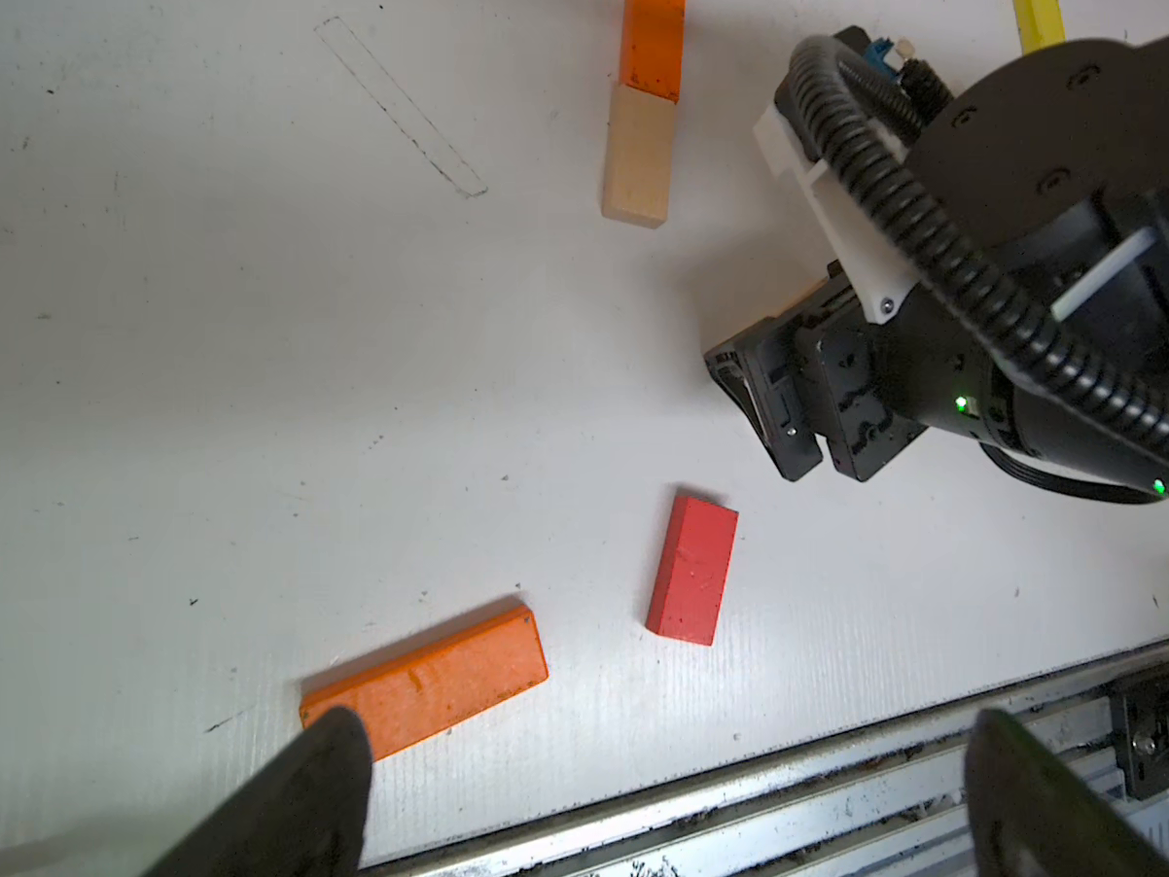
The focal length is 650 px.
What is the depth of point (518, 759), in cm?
27.4
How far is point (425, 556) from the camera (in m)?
0.267
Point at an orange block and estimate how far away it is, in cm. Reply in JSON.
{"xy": [425, 682], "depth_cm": 25.1}
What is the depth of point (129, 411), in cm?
23.2
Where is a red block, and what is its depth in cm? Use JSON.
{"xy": [692, 570], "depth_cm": 30.1}
